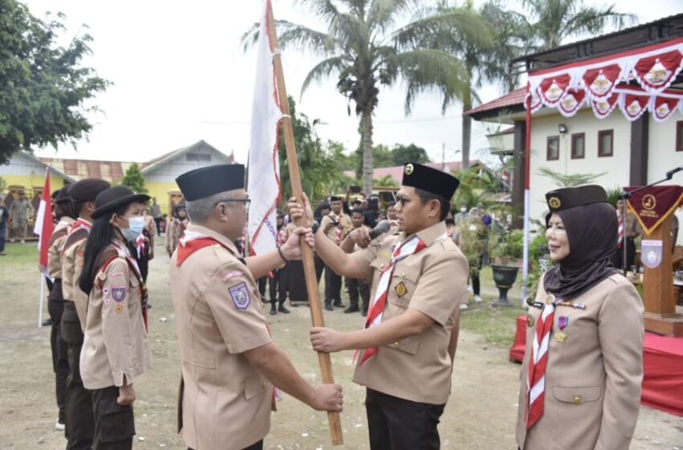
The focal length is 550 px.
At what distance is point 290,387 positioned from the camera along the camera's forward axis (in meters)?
2.32

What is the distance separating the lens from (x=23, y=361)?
6.73 metres

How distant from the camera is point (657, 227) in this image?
6.27m

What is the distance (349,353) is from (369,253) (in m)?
4.32

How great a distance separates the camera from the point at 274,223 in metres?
3.33

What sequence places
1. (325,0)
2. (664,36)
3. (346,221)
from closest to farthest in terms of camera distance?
(664,36) < (346,221) < (325,0)

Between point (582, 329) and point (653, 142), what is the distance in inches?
650

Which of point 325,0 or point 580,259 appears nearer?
point 580,259

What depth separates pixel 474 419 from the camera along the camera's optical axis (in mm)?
5039

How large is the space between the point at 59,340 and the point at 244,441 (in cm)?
270

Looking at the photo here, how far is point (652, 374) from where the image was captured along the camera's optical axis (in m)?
5.26

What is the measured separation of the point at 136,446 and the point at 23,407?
1.65 meters

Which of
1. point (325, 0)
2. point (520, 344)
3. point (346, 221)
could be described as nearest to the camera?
point (520, 344)

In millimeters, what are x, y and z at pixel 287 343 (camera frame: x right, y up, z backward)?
(-775, -1693, -7828)

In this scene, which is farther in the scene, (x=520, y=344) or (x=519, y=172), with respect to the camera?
(x=519, y=172)

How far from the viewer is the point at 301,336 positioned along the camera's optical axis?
830cm

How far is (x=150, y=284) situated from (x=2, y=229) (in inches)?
335

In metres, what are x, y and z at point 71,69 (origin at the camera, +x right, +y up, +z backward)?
(-10.26, 5.90, -20.80)

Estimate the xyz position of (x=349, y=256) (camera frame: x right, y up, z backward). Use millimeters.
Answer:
(45, -188, -3250)

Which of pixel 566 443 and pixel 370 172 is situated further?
pixel 370 172

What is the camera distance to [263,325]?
2.29 m

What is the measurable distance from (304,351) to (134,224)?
114 inches

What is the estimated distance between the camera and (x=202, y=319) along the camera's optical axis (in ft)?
7.42
